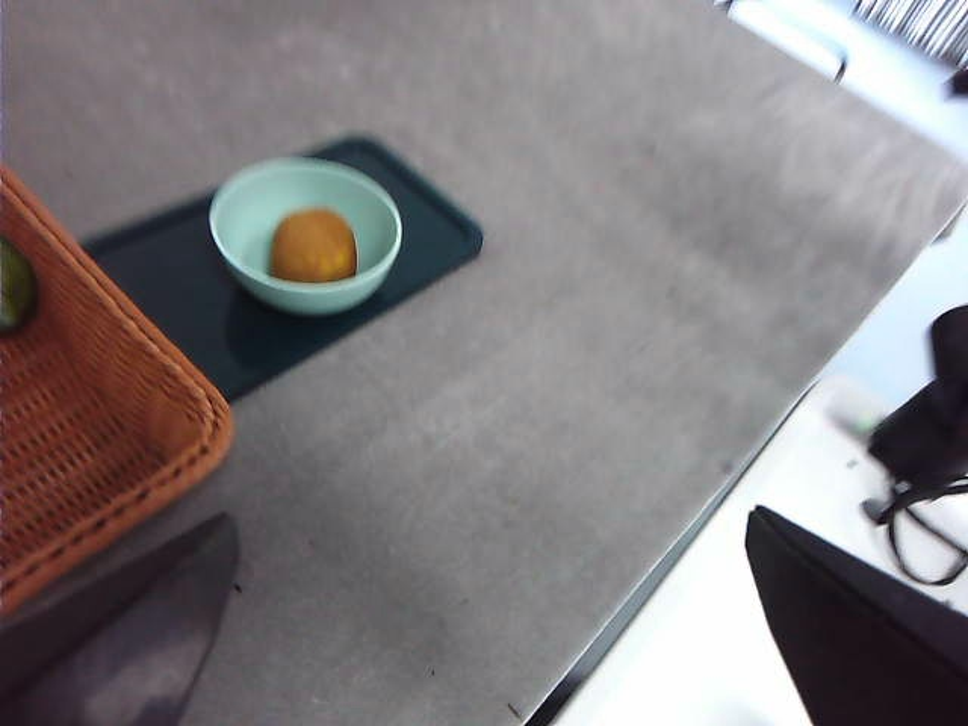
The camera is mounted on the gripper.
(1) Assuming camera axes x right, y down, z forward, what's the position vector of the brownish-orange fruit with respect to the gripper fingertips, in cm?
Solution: -12.1, -10.7, 33.0
